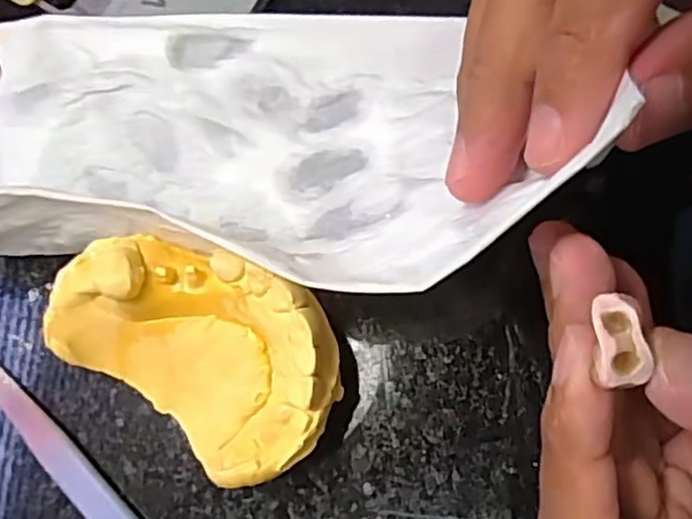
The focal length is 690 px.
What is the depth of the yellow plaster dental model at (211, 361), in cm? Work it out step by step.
Opposite edges: (86, 246), (320, 437)
Real size ≈ 7.5 cm
Size in the image = √((320 − 86)² + (437 − 246)²) = 302 px
Depth = focal length × real size ÷ size in the image = 690 × 7.5 ÷ 302 = 17.1 cm
